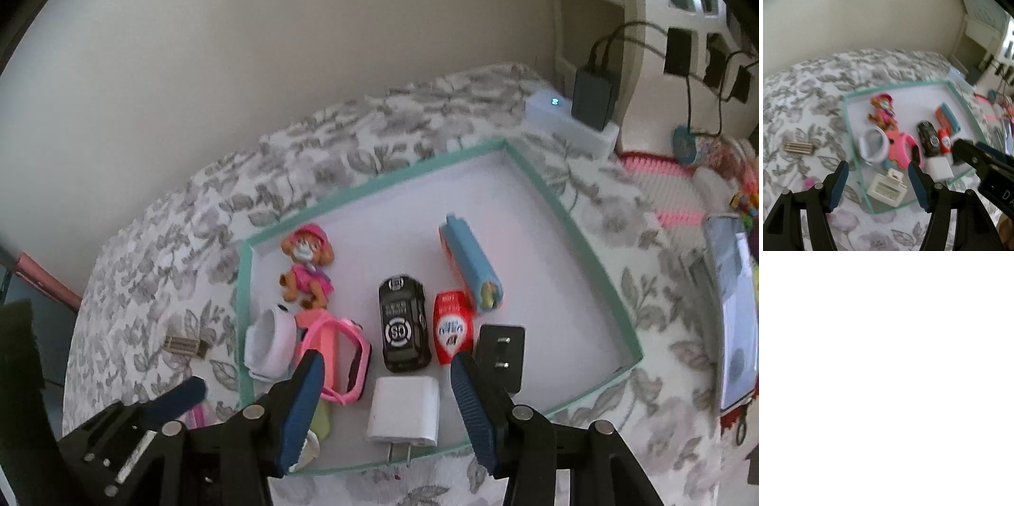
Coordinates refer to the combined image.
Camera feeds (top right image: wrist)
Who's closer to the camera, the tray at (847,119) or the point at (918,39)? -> The tray at (847,119)
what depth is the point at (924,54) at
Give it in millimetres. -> 436 millimetres
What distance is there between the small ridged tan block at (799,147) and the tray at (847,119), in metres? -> 0.116 metres
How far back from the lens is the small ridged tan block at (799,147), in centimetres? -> 18.2 centimetres
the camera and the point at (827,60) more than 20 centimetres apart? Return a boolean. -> True
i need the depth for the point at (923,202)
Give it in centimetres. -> 6.9 centimetres
